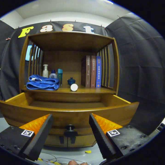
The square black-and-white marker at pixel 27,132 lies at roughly 0.048 meters from the camera.
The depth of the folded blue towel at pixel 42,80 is 0.372 meters.
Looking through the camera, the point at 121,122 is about 0.214 meters away.
